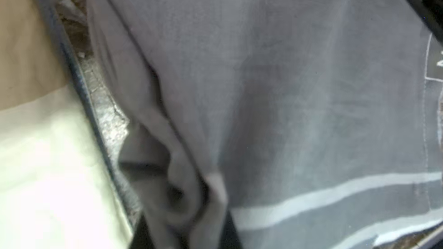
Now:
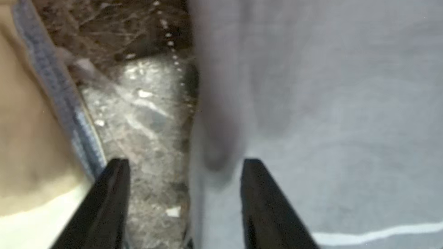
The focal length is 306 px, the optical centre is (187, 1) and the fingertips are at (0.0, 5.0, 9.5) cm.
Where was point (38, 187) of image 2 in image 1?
[37, 79]
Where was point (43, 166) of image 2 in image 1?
[41, 61]
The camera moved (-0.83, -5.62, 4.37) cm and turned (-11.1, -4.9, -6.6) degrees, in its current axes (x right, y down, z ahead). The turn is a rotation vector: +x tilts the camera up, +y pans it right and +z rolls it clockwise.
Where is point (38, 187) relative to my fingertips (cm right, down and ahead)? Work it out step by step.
Same point in image 1: (37, 79)
Lens distortion: small
Without the rotation = (37, 79) rotated by (11.1, 4.9, 6.6) degrees = (67, 1)
Disparity in y = 1 − 187 = -186 px
Pixels from centre = 1 − 1 = 0 px
Depth = (focal length × move down − pixels from centre × move ahead) / disparity = (306 × (-5.62) − 0 × 4.37) / (-186) = (-1719.72 − 0) / (-186) = -1719.72 / (-186) = 9.2 cm
Right of the camera ≈ -4.5 cm
Down from the camera ≈ 5.3 cm
From the fingertips = (right, down, depth) − fingertips = (-4.5, 5.3, 9.2) − (0.0, 5.0, 9.5) = (-4.5, 0.3, -0.3) cm
Between the fingers? maybe
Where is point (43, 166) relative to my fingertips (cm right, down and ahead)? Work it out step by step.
Same point in image 1: (41, 61)
Lens distortion: small
Without the rotation = (41, 61) rotated by (11.1, 4.9, 6.6) degrees = (71, -15)
Disparity in y = -15 − 166 = -181 px
Pixels from centre = -15 − 1 = -16 px
Depth = (focal length × move down − pixels from centre × move ahead) / disparity = (306 × (-5.62) − (-16) × 4.37) / (-181) = (-1719.72 − (-69.92)) / (-181) = -1649.8 / (-181) = 9.1 cm
Right of the camera ≈ -4.3 cm
Down from the camera ≈ 4.6 cm
From the fingertips = (right, down, depth) − fingertips = (-4.3, 4.6, 9.1) − (0.0, 5.0, 9.5) = (-4.3, -0.4, -0.4) cm
Between the fingers? maybe
